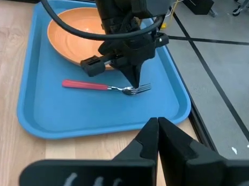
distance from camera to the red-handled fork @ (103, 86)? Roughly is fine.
39 cm.
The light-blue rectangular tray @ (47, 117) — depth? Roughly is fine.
34 cm.
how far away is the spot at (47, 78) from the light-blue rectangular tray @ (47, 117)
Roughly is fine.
10 cm.
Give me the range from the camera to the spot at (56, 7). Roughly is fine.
53 cm.
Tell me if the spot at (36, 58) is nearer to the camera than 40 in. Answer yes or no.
Yes.
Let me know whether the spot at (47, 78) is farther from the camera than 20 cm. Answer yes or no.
Yes.
